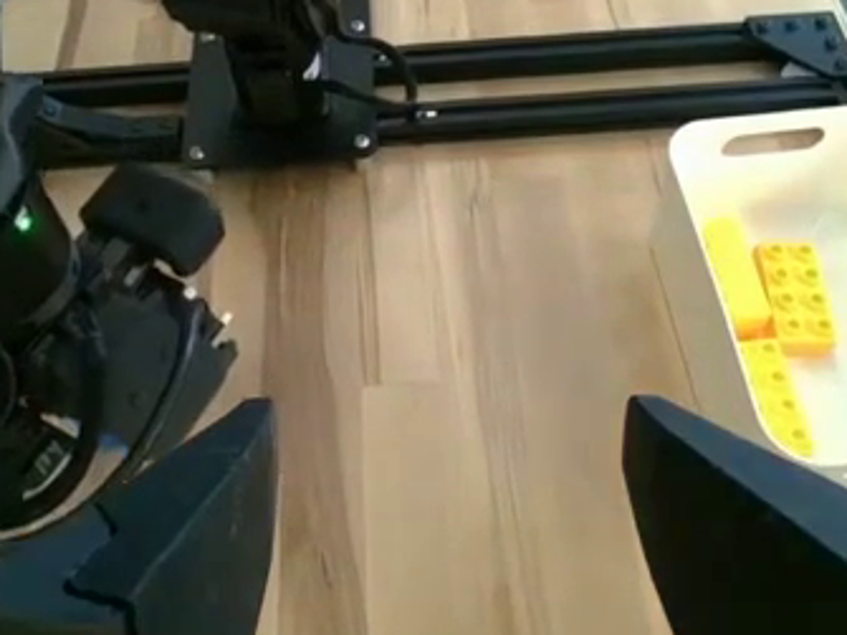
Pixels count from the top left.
The left-right offset of the yellow-orange block at (747, 284) with respect to the end effector is 19 cm to the right.
To be level with the yellow-orange block at (747, 284), the gripper must still advance 32 cm.
